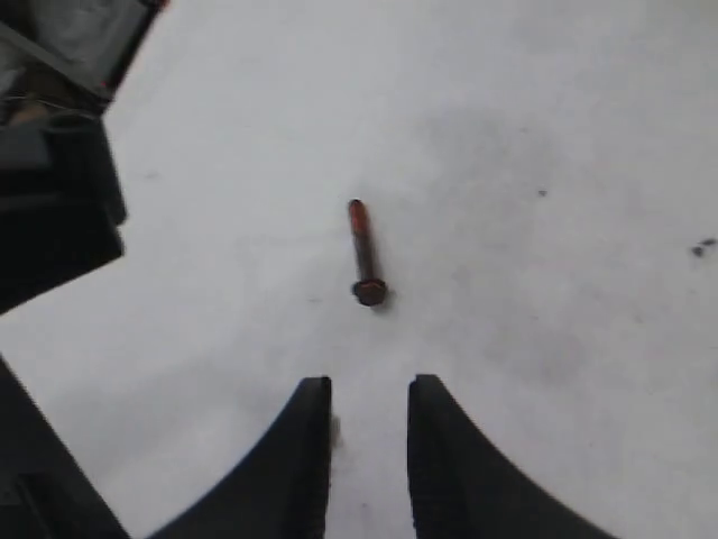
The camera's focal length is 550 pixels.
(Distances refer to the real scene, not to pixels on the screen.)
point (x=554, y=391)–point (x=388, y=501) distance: 100 mm
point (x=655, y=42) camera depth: 280 mm
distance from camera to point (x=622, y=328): 241 mm
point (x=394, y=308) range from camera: 312 mm
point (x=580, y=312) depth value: 253 mm
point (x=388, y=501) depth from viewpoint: 274 mm
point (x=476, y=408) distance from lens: 265 mm
